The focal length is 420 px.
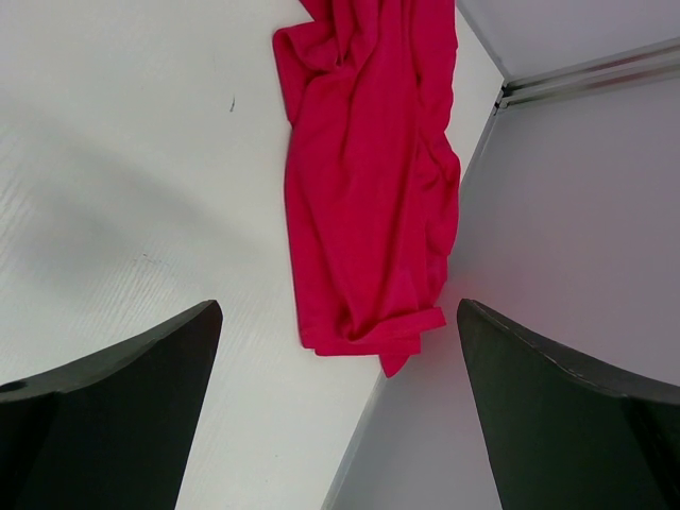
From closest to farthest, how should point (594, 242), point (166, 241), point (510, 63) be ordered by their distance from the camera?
point (166, 241), point (594, 242), point (510, 63)

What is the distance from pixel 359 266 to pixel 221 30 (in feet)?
0.79

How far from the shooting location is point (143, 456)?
0.09 meters

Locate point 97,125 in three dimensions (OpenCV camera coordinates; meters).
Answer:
(-0.174, -0.096, 0.293)

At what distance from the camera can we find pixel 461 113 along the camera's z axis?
52.8 centimetres

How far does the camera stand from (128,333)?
0.32 m

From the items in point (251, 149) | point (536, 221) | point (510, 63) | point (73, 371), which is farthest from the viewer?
point (510, 63)

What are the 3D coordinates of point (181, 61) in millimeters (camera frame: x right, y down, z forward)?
(-125, -156, 322)

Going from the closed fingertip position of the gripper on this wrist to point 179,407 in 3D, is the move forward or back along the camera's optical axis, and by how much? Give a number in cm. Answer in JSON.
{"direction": "back", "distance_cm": 3.6}

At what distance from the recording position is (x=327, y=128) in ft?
1.28

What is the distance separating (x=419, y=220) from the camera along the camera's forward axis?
438 mm

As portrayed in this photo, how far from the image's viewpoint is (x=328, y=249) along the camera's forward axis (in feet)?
1.29

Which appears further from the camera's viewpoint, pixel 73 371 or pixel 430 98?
pixel 430 98

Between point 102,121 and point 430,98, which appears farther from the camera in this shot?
point 430,98

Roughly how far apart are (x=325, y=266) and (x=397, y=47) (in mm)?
224

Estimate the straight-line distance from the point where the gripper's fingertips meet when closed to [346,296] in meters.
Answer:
0.26

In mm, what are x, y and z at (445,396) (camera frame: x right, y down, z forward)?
(119, 155, 471)

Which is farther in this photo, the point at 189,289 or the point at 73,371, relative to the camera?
the point at 189,289

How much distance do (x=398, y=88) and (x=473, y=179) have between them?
0.23 meters

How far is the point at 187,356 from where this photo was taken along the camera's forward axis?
119 millimetres

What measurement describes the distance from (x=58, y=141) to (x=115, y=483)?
10.92 inches

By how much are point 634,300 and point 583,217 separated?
11.3 centimetres

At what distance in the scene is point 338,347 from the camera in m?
0.42

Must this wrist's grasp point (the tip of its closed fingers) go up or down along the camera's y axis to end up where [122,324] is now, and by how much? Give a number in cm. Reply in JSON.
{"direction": "down", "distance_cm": 3.1}

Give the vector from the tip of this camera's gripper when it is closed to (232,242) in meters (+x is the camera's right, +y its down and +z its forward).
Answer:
(-0.094, -0.033, 0.212)

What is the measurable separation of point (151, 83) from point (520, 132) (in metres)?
0.48

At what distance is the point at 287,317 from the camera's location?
0.40m
